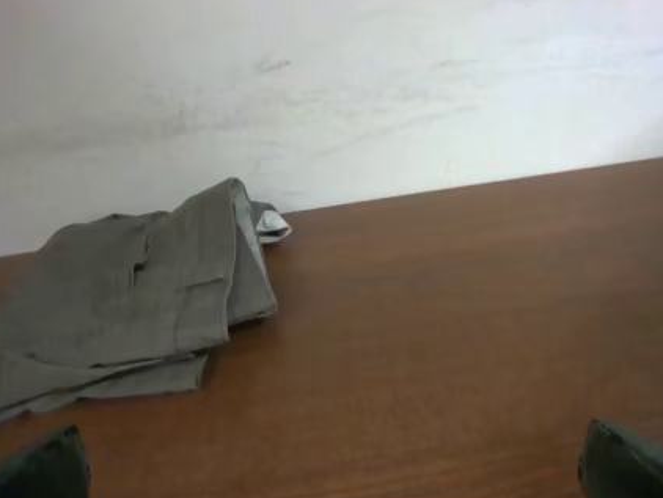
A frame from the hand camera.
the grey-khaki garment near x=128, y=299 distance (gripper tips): 15 inches
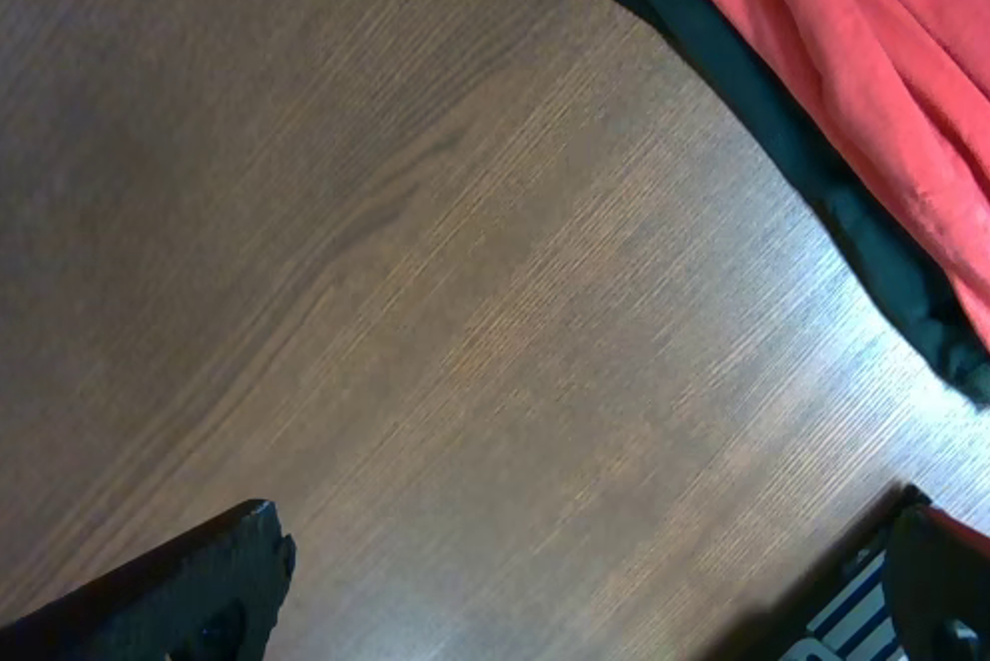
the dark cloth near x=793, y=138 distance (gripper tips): 11 inches
